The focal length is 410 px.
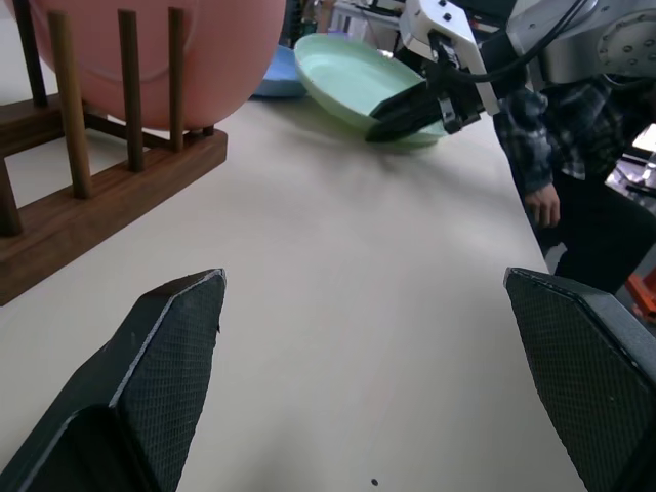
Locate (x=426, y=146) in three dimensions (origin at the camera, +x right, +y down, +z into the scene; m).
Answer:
(0.109, -0.110, 0.437)

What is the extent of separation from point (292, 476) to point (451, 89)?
12.51 inches

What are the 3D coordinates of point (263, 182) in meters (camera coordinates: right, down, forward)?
(-0.045, -0.046, 0.290)

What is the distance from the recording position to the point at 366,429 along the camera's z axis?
147 mm

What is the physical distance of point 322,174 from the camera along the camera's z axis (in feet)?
1.053

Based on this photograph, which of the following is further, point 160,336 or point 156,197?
point 156,197

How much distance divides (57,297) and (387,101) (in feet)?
1.065

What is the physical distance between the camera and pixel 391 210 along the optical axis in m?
0.297

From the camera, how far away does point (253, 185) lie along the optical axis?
28.4cm

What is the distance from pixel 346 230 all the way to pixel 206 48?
13.5 centimetres

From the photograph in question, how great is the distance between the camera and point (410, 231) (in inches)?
10.94

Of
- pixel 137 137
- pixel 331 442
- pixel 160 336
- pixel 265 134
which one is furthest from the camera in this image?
pixel 265 134

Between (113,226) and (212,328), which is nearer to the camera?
(212,328)

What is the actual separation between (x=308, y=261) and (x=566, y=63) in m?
0.267

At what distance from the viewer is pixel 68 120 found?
17.5 centimetres

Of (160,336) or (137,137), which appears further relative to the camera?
(137,137)

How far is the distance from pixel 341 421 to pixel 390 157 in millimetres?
285

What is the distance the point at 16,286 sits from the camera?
0.162 metres

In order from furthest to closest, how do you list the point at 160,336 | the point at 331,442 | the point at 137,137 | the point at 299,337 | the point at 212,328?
the point at 137,137
the point at 299,337
the point at 331,442
the point at 212,328
the point at 160,336

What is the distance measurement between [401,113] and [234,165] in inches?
6.79

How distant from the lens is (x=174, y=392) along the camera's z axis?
7.1 cm

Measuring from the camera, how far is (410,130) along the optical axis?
1.293 feet

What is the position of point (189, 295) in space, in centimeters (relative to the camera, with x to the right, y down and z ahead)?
(-2.7, 1.0, 8.0)
